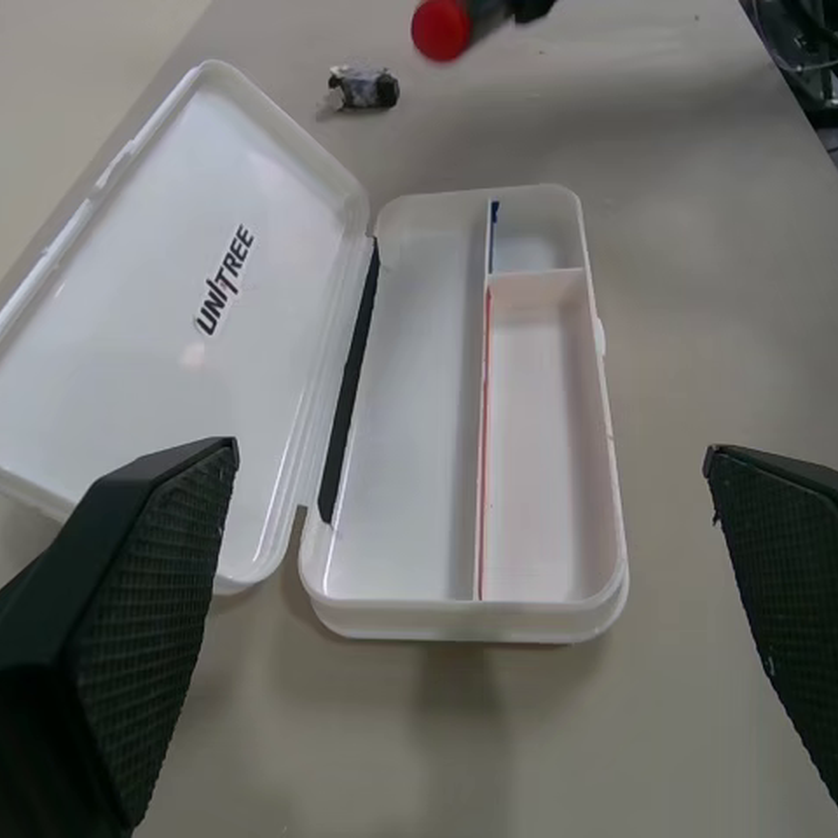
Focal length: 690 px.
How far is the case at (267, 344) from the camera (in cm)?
18.6
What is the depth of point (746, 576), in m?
0.092
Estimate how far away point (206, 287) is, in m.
0.219
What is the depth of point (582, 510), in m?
0.202
